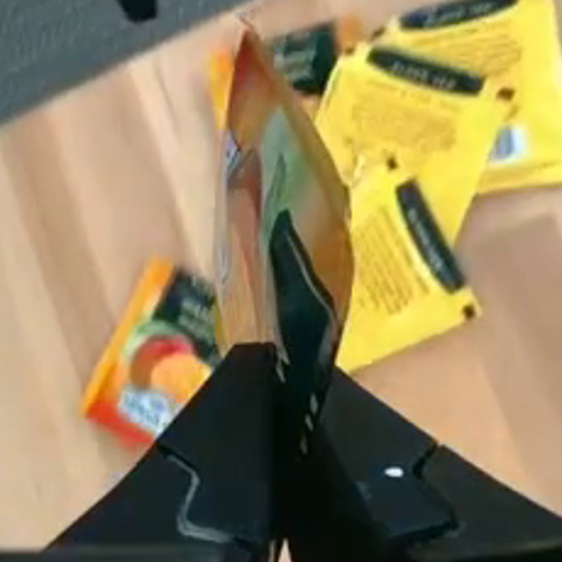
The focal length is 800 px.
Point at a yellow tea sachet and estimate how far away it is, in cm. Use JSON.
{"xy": [414, 111], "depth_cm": 29.7}
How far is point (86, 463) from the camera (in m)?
0.344
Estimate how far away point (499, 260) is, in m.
0.291
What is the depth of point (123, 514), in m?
0.063
